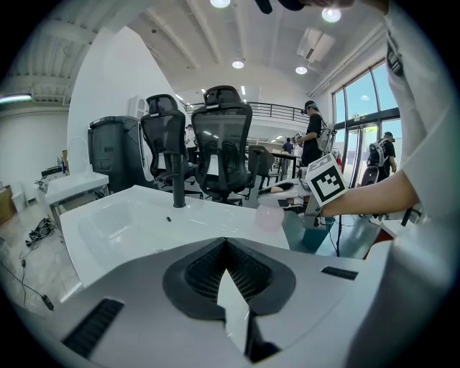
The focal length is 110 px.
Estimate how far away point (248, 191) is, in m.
1.672
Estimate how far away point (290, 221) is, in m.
1.087
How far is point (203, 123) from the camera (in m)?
0.789
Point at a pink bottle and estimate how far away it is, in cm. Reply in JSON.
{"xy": [269, 216], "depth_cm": 25.6}
